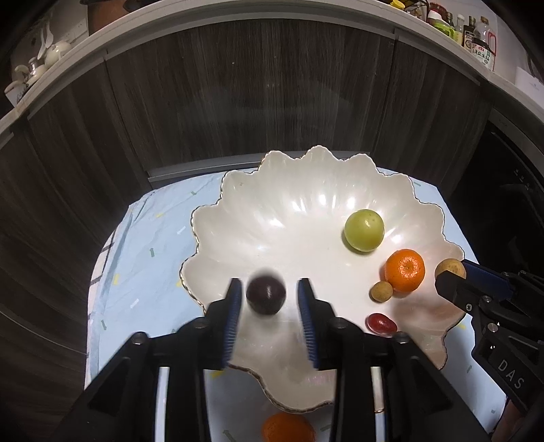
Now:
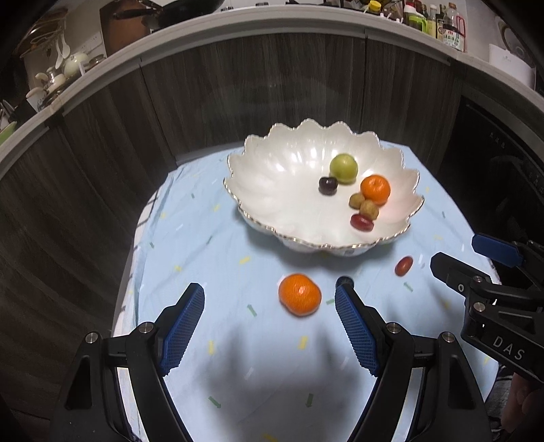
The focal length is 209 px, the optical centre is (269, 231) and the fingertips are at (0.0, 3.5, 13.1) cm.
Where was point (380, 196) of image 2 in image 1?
[411, 284]
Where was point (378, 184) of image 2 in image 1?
[412, 268]
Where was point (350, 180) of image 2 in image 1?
[371, 250]
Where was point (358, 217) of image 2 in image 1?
[378, 318]
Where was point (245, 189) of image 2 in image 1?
[219, 264]
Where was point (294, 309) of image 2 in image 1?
out of view
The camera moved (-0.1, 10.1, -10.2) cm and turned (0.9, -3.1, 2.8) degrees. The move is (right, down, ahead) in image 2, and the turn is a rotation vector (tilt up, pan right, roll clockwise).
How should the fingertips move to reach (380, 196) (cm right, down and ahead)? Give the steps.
In image 1: (411, 284)
Lens distortion: too large to triangulate
Depth ≈ 26.9 cm
Right of the camera ≈ 16.1 cm
Down from the camera ≈ -5.0 cm
Offset = (right, down, depth) − fingertips = (16.1, -5.0, 26.9) − (0.0, 3.5, 13.1) = (16.1, -8.5, 13.8) cm
Between the fingers? no
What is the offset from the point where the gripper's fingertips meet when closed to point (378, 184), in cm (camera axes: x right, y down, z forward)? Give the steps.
In image 1: (412, 268)
Lens distortion: too large to triangulate
Depth ≈ 26.8 cm
Right of the camera ≈ 15.9 cm
Down from the camera ≈ -6.8 cm
Offset = (right, down, depth) − fingertips = (15.9, -6.8, 26.8) − (0.0, 3.5, 13.1) = (15.9, -10.3, 13.7) cm
Between the fingers? no
